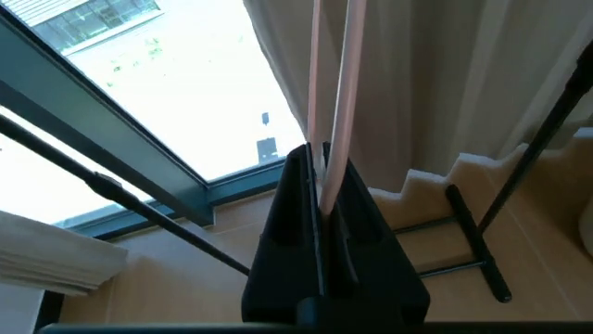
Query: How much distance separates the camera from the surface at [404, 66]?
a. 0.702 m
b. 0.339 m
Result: a.
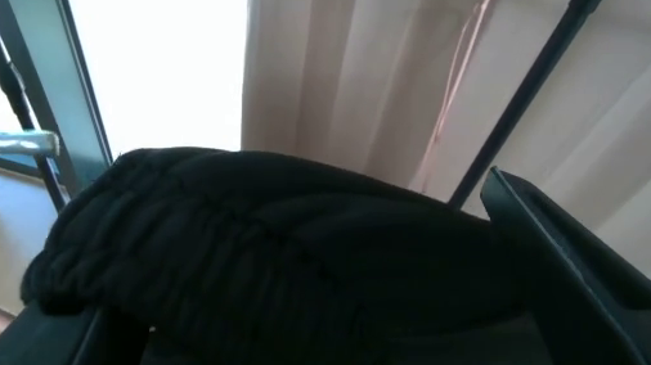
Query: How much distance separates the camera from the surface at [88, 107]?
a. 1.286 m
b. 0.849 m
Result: a.
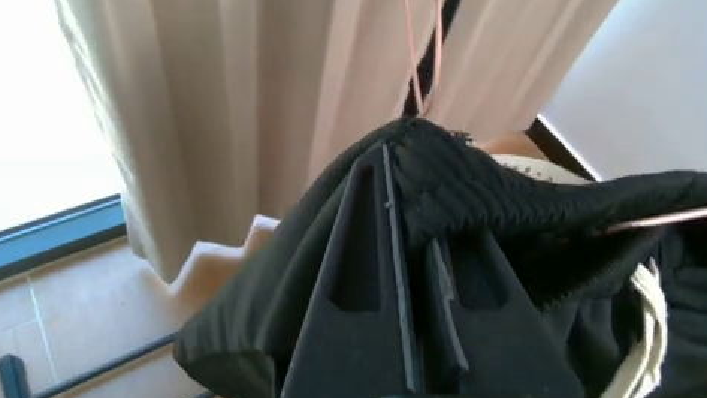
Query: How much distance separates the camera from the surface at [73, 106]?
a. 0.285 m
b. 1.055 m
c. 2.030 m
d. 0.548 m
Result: b.
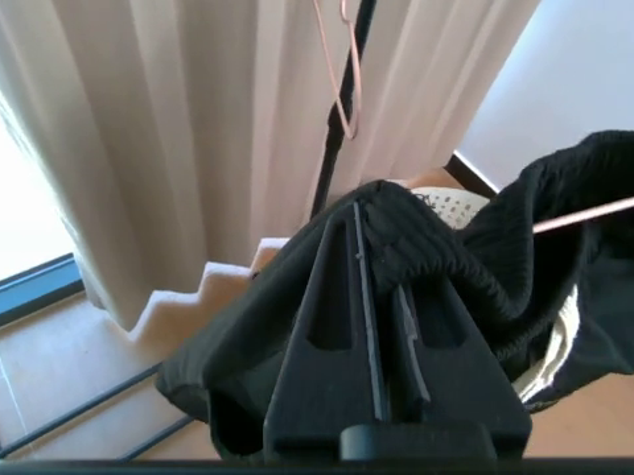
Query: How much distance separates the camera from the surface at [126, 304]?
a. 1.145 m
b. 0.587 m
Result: a.
